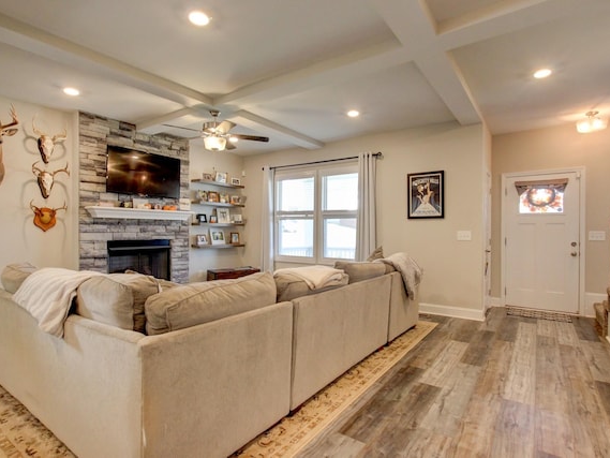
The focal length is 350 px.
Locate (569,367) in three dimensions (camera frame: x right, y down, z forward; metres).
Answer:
(2.14, 1.12, 2.84)

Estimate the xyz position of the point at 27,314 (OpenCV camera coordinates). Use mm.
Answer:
(-1554, 480, 1982)

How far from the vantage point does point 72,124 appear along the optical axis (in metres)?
4.37

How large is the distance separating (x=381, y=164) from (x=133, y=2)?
12.1ft

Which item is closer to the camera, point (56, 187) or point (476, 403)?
point (476, 403)

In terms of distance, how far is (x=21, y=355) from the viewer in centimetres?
207

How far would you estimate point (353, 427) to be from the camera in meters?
1.97

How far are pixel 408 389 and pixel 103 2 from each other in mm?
3280

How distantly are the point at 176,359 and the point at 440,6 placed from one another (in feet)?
8.25

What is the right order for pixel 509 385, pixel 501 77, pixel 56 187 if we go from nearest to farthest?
pixel 509 385 → pixel 501 77 → pixel 56 187

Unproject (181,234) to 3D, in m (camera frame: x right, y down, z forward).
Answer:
(-1.90, 0.08, 5.43)

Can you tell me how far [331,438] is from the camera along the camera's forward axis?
1.87 meters

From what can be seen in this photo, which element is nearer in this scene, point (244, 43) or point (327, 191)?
point (244, 43)

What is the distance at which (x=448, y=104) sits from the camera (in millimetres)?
3722

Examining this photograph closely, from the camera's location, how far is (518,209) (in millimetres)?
4959

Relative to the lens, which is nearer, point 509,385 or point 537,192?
point 509,385

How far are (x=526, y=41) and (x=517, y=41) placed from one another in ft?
0.23

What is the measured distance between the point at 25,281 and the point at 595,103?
541 centimetres

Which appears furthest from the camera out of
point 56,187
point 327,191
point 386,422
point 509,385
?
point 327,191

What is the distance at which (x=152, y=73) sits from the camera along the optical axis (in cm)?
329

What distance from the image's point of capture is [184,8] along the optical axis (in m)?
2.33

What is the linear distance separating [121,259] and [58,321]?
3.35 meters

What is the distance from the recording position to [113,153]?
4581mm
